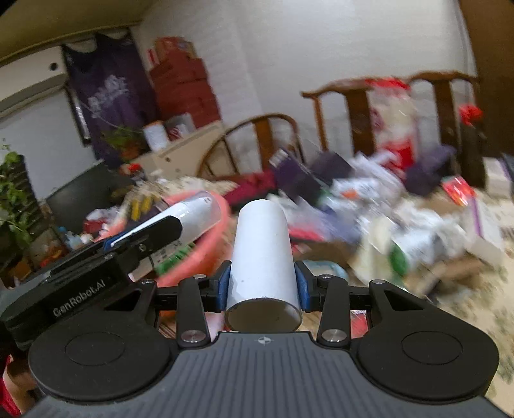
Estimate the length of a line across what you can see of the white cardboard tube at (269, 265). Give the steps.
Real size ≈ 3.2 cm
Opposite edges: (230, 267), (294, 265)
Size in the image = √((294 - 230)² + (267 - 265)²) = 64 px
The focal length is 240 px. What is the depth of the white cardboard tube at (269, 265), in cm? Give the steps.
Distance from the camera = focal length · real size / size in the image = 240 · 3.2 / 64 = 12.0 cm
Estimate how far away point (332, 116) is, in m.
1.342
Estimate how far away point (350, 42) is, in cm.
104.0
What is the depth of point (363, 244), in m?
0.333
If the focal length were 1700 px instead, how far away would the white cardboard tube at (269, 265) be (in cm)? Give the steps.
Distance from the camera = focal length · real size / size in the image = 1700 · 3.2 / 64 = 85.0 cm
